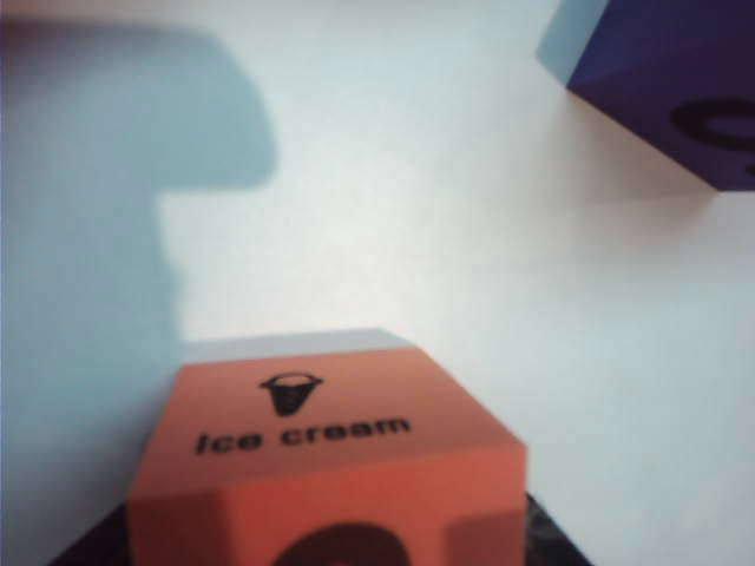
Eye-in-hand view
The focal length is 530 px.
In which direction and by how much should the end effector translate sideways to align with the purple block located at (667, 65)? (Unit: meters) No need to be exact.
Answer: right: 0.06 m
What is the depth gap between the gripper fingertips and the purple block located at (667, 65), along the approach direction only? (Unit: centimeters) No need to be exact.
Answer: 3 cm
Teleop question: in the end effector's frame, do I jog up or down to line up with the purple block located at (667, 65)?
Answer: up
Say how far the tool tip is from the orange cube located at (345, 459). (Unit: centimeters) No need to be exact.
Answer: 3 cm
